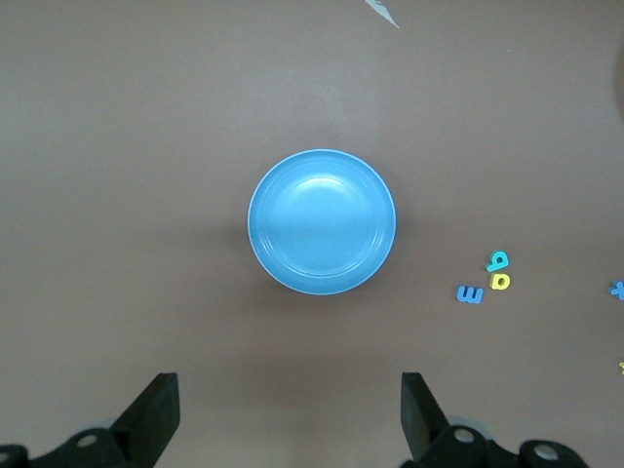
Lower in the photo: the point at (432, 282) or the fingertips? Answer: the fingertips
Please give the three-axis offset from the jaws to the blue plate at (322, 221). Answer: 2.0 centimeters right / 5.3 centimeters up / 36.4 centimeters forward
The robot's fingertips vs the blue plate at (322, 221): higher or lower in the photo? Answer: lower
